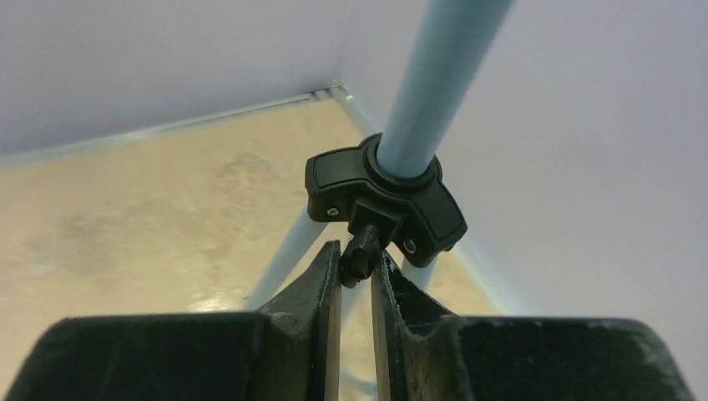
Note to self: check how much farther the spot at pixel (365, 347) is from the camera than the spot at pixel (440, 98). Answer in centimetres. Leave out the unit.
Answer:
31.4
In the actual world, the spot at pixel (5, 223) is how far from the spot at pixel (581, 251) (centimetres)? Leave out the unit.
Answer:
63.7
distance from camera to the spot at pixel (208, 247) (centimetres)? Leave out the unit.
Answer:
43.7
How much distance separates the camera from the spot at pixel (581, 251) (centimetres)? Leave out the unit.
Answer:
38.4
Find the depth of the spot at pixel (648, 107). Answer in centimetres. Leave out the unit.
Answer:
29.9
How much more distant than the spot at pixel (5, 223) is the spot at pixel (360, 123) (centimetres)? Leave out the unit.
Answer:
21.8
